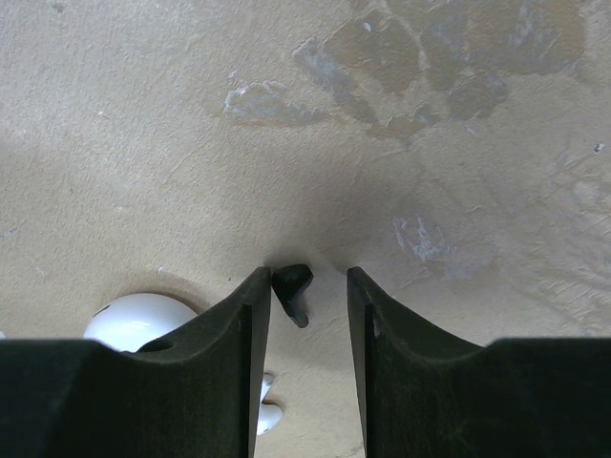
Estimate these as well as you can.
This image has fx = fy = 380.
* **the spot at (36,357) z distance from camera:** 3.4 cm.
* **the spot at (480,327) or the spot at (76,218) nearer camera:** The spot at (76,218).
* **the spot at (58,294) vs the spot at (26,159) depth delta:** 2.7 cm.
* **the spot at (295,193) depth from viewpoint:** 13.6 cm.
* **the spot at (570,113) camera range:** 12.8 cm.
